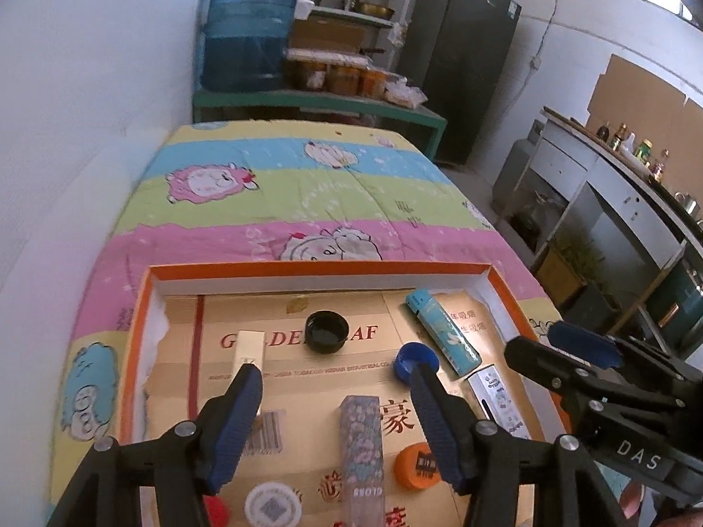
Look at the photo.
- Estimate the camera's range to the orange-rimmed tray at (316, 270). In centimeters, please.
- 22 cm
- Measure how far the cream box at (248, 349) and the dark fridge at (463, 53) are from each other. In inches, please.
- 83 in
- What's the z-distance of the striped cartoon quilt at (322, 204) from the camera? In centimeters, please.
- 33 cm
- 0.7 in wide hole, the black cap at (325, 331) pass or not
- Nope
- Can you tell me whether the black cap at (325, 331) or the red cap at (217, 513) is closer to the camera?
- The red cap
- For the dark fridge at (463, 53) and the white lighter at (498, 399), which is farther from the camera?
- The dark fridge
